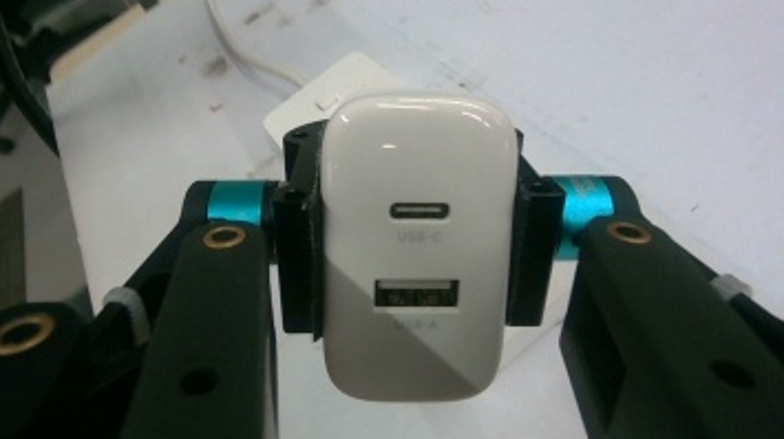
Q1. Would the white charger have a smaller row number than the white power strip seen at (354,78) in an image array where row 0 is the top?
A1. no

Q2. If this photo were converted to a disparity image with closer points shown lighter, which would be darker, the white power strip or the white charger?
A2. the white power strip

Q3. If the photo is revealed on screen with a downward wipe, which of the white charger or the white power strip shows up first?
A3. the white power strip

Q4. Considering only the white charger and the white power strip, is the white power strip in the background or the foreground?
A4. the background

